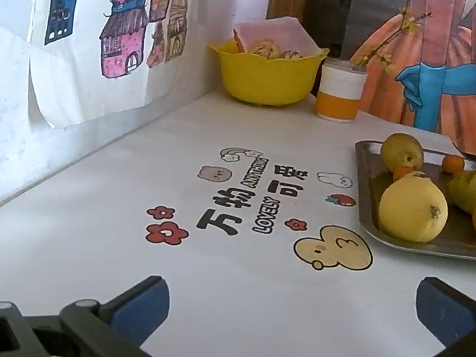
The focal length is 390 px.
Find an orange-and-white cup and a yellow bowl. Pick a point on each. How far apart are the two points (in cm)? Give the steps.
Orange-and-white cup: pixel (343, 81), depth: about 64.6 cm
Yellow bowl: pixel (253, 79), depth: about 62.6 cm
Offset across the image: about 15.2 cm
Depth offset = 64.6 - 62.6 = 2.0 cm
Distance = sqrt(offset across the image^2 + depth offset^2) = sqrt(15.2^2 + 2.0^2) = 15.3 cm
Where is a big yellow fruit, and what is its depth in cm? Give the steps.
Location: (413, 206)
Opposite edges: (389, 187), (437, 235)
Apparent size = sqrt((437 - 389)^2 + (235 - 187)^2) = 68 px
Real size: about 5.4 cm
Distance from the camera = focal length * real size / apparent size = 390 * 5.4 / 68 = 31.0 cm
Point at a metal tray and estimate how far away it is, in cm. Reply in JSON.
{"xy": [456, 246], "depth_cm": 30.5}
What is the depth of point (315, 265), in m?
0.27
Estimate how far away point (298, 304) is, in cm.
22.3
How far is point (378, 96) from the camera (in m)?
1.00
